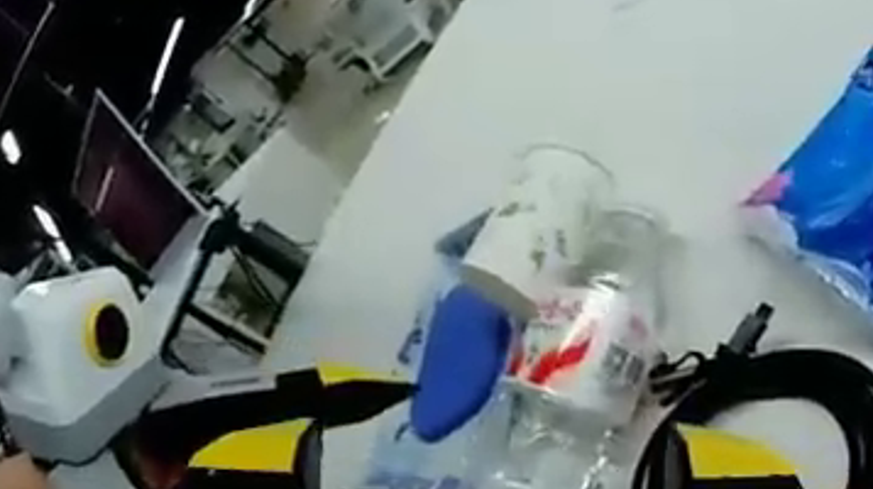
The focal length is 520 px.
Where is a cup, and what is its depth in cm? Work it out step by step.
Position in the image: (529, 243)
Endpoints: (495, 205), (583, 253)
Apparent size = √((583 - 495)² + (253 - 205)²) = 100 px
Real size ≈ 5.3 cm
Distance from the camera = focal length · real size / apparent size = 520 · 5.3 / 100 = 27.6 cm
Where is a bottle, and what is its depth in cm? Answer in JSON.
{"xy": [578, 365], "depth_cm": 20.1}
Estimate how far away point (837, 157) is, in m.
0.205
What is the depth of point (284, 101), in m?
5.102
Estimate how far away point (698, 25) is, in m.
0.369
